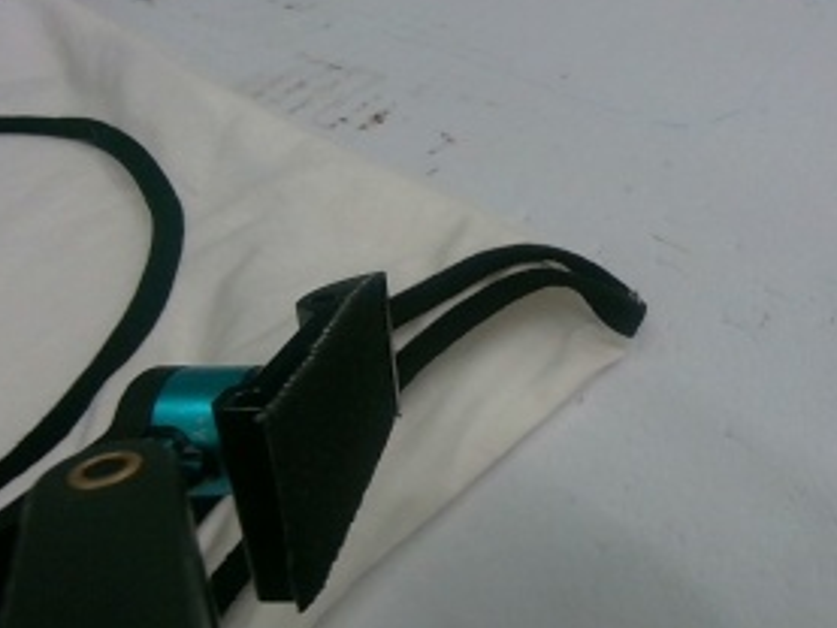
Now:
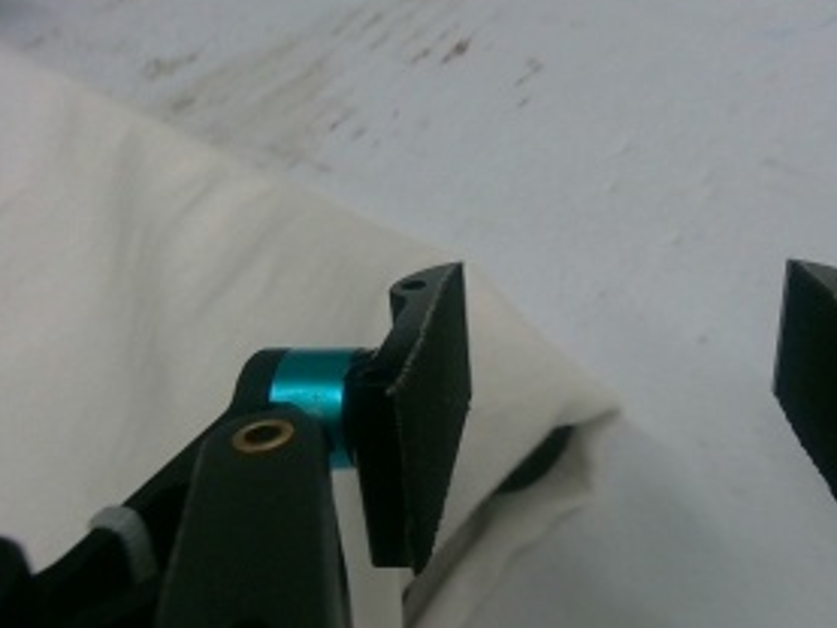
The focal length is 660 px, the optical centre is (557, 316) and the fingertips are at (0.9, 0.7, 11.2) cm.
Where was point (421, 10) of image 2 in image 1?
[344, 81]
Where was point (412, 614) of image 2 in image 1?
out of view
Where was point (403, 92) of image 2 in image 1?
[318, 152]
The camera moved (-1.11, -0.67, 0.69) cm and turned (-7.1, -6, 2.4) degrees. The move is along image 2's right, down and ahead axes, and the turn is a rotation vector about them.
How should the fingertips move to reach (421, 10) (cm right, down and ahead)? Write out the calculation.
Match in image 1: (344, 81)
Lens distortion: small
Without the rotation = (344, 81) rotated by (7.1, 6, -2.4) degrees = (398, 1)
Parallax in x = 398 - 421 = -23 px
Pixels from centre = 398 - 557 = -159 px
Depth = (focal length * move right - pixels from centre * move ahead) / parallax = (660 * (-1.11) - (-159) * 0.69) / (-23) = (-732.6 - (-109.71)) / (-23) = -622.89 / (-23) = 27.1 cm
Right of the camera = (x - centre x) * depth / focal length = (421 - 557) * 27.1 / 660 = -5.6 cm
Down from the camera = (y - centre y) * depth / focal length = (10 - 316) * 27.1 / 660 = -12.6 cm
From the fingertips = (right, down, depth) - fingertips = (-5.6, -12.6, 27.1) - (0.9, 0.7, 11.2) = (-6.5, -13.3, 15.9) cm
Between the fingers? no
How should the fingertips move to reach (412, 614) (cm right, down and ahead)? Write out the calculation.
Match in image 1: out of view, so can't triangulate
Depth by eye ≈ 13.0 cm
Right of the camera = (x - centre x) * depth / focal length = (412 - 557) * 13.0 / 660 = -2.9 cm
Down from the camera = (y - centre y) * depth / focal length = (614 - 316) * 13.0 / 660 = 5.9 cm
From the fingertips = (right, down, depth) - fingertips = (-2.9, 5.9, 13.0) - (0.9, 0.7, 11.2) = (-3.8, 5.2, 1.8) cm
Between the fingers? no
